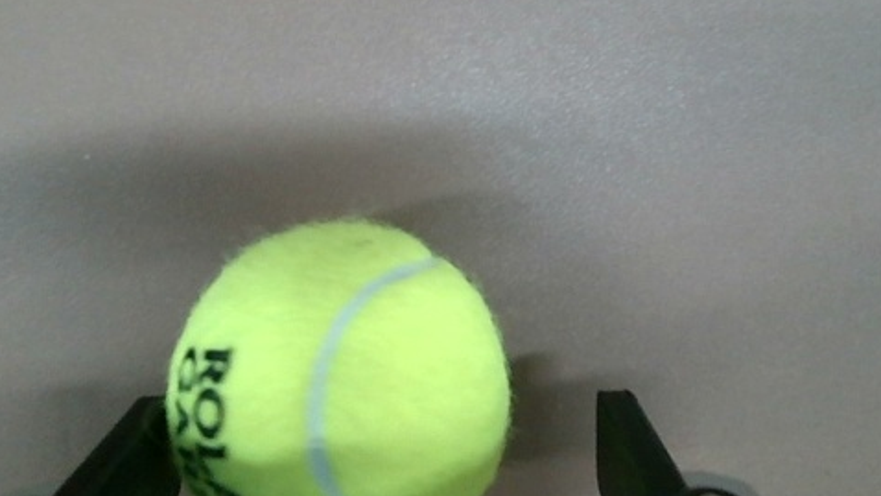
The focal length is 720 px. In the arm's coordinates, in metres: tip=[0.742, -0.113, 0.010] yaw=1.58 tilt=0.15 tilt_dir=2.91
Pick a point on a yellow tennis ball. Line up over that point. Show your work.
Yellow tennis ball: at (340, 402)
Going straight down, the gripper lands at: (388, 413)
Offset right in the image: about -0.007 m
Offset up in the image: about 0.018 m
Image right, in the arm's axes = (cos(yaw), sin(yaw)) = (cos(1.58), sin(1.58)) = (-0.009, 1.000)
Image up, in the arm's axes = (-sin(yaw), cos(yaw)) = (-1.000, -0.009)
Move = offset right * image right + offset up * image up = -0.007 * (-0.009, 1.000) + 0.018 * (-1.000, -0.009) = (-0.018, -0.007) m
Target = tip + move = (0.742, -0.113) + (-0.018, -0.007) = (0.724, -0.120) m
Length of the move = sqrt((-0.018)^2 + (-0.007)^2) = 0.019 m
Lined up already (within 0.02 m)? 0.019 < 0.02, so yes
